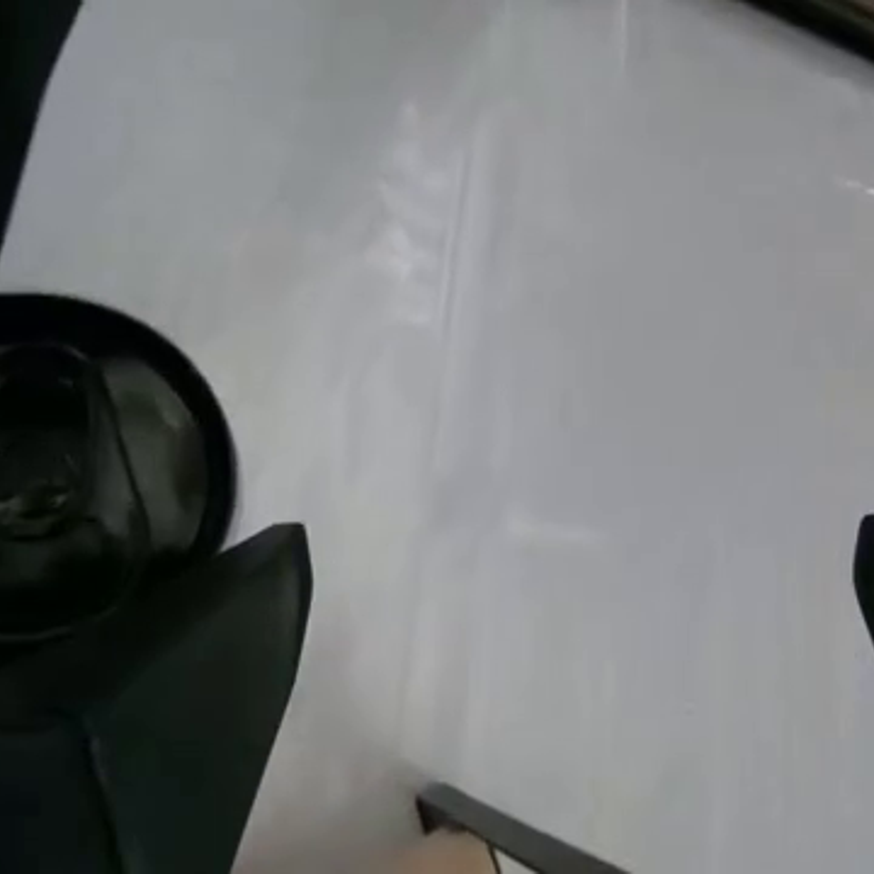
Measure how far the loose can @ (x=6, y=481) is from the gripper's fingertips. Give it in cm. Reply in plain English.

About 7.6 cm from the loose can @ (x=6, y=481).

